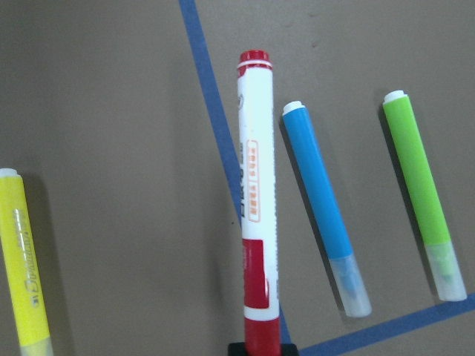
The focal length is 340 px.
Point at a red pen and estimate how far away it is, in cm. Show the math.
Pixel: (256, 222)
Endpoints: (242, 203), (275, 202)
Size in pixels = √((275 - 242)² + (203 - 202)²) = 33 px
Physical size ≈ 1.3 cm
Depth = focal length × physical size / size in pixels = 340 × 1.3 / 33 = 13.4 cm
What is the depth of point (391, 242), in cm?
21.7
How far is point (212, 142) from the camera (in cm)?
21.6
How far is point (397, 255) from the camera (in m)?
0.22
